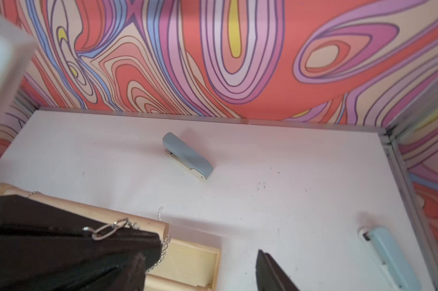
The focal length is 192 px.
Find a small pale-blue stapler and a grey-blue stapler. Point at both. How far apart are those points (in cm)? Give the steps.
Small pale-blue stapler: pixel (389, 257), depth: about 34.8 cm
Grey-blue stapler: pixel (188, 156), depth: about 48.4 cm
Gap across the image: about 41.4 cm
Depth gap = 48.4 - 34.8 = 13.6 cm
Straight-line distance = sqrt(gap across the image^2 + depth gap^2) = sqrt(41.4^2 + 13.6^2) = 43.6 cm
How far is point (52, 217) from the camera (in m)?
0.095
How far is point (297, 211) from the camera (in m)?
0.444
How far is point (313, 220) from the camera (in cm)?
43.0
